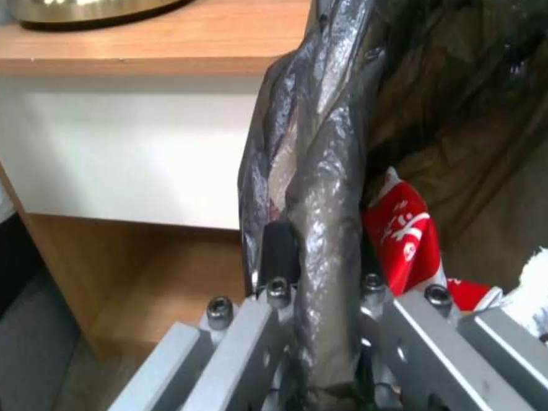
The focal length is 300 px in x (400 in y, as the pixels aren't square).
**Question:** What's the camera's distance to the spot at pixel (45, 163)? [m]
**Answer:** 0.352 m

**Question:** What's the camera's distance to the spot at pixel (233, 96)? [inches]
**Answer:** 10.3 in

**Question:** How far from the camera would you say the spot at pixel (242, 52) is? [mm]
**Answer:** 241 mm

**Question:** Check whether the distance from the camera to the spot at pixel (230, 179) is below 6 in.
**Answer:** no

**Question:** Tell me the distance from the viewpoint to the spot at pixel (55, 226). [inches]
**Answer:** 17.7 in

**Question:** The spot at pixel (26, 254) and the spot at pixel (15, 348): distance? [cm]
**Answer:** 9.4 cm

